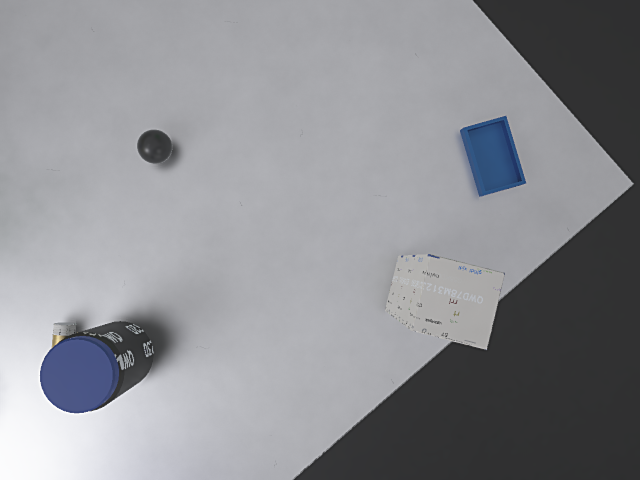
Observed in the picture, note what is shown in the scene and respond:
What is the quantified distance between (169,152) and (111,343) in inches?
9.59

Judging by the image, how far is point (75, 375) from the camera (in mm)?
577

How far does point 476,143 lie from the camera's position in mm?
716

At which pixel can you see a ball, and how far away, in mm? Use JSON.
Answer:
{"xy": [154, 146], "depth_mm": 675}

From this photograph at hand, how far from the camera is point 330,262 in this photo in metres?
0.713

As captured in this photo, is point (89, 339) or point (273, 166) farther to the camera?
point (273, 166)

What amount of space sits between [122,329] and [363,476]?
1008 mm

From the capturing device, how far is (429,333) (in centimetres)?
50.7

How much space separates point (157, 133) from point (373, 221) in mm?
292

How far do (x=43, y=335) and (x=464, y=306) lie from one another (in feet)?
1.738

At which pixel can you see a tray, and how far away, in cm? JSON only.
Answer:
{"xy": [492, 156], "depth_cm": 71.6}

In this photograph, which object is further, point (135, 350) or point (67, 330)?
point (67, 330)

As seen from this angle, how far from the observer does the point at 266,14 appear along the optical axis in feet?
2.377

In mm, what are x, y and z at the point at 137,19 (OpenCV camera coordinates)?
(-239, -288, 724)

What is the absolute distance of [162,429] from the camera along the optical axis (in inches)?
27.73

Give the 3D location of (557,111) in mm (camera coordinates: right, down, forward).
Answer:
(310, -167, 721)

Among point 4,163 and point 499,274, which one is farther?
point 4,163

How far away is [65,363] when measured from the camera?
0.577m

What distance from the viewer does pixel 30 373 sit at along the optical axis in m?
0.706
